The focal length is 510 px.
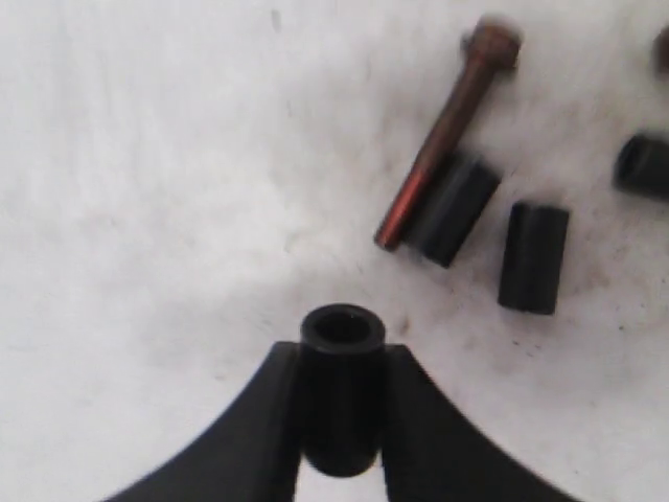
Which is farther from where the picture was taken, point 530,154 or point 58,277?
point 58,277

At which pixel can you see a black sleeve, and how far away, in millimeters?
(342, 411), 106 millimeters

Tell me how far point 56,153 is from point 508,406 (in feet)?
0.658

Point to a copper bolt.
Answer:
(445, 135)

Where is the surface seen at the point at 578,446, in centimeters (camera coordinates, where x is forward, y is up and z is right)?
(19.0, -7.9, 8.9)

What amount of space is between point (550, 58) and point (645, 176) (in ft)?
0.172

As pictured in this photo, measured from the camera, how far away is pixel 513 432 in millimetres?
192

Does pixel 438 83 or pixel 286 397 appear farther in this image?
pixel 438 83

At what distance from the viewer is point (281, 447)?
0.079m

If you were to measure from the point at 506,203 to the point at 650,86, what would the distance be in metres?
0.063

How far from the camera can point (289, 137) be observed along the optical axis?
0.648ft

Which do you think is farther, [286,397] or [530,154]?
[530,154]

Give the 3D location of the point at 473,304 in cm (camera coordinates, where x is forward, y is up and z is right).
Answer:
(19.3, -2.9, 5.1)

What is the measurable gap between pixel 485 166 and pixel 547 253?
3.6 cm

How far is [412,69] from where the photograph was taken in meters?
0.191

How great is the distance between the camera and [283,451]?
8.2 centimetres

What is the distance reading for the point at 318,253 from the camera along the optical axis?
198mm

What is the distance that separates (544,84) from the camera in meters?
0.186

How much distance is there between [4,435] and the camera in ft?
0.700
